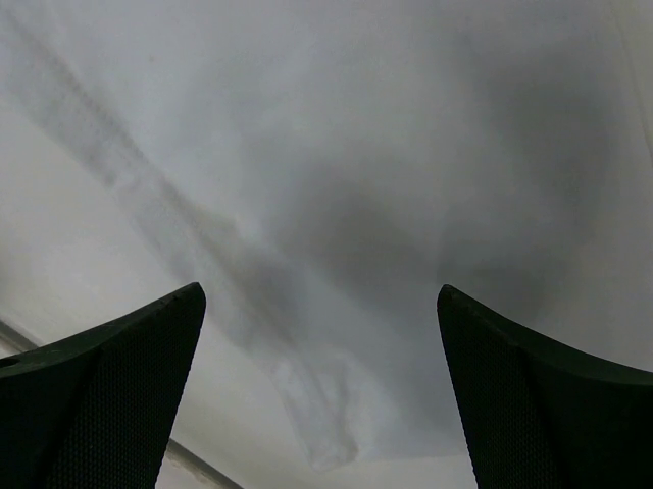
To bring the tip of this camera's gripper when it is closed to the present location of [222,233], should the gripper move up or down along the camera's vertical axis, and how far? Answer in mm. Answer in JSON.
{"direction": "up", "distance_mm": 23}

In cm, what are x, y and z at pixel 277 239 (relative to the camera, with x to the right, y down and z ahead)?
(-2.6, -0.1, 17.9)

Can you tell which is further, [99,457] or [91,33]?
[91,33]

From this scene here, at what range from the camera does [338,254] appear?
175mm

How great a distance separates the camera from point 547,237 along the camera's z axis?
0.149m

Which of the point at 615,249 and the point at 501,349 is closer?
the point at 501,349

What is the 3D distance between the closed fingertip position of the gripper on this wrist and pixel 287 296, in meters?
0.051

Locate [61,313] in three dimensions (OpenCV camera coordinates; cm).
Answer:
(-17.4, 4.6, 25.2)

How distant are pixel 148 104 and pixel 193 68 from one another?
0.089 feet

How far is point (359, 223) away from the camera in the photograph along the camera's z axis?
16.3cm

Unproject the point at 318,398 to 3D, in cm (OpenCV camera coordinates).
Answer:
(-1.0, 9.1, 23.1)

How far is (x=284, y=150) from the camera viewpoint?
154 mm

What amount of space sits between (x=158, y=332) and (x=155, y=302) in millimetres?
14

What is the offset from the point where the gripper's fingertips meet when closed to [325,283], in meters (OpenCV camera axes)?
(0.001, 0.000, 0.037)

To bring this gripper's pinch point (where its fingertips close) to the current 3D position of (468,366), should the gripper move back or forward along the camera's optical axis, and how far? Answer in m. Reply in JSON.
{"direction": "back", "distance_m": 0.036}

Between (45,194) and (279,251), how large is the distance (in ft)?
0.416

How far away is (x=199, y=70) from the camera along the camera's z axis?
5.78 inches

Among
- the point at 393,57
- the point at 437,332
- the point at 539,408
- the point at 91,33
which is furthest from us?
the point at 437,332

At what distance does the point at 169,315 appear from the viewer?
0.389ft

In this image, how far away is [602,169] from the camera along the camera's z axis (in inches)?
5.20

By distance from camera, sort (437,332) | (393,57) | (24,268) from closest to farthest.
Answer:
(393,57)
(437,332)
(24,268)

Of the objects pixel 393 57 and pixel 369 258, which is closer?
pixel 393 57

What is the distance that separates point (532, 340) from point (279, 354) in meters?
0.154

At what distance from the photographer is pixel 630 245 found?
0.468ft

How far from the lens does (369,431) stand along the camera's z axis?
0.770ft

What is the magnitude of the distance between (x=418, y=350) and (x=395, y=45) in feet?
0.443

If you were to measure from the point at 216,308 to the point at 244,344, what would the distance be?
2.7cm
